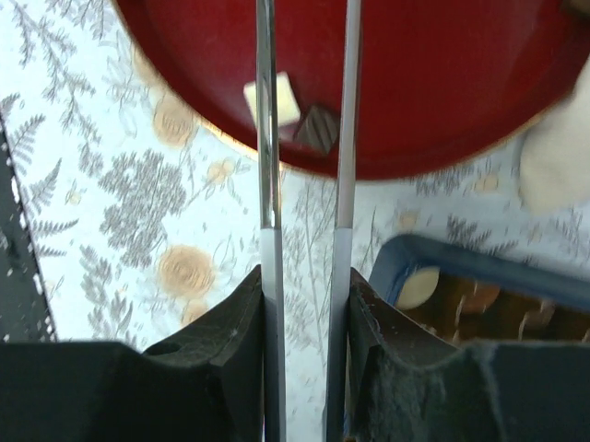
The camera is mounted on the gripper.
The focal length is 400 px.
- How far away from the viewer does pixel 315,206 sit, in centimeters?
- I'd estimate 27.4 cm.
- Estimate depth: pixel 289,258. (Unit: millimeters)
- I'd estimate 284 mm.
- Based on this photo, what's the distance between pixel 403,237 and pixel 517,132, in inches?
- About 3.7 in apart.
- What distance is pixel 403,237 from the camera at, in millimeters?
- Approximately 267 mm.
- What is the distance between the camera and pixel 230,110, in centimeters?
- About 25.2 cm.
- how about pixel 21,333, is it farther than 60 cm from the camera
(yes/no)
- No
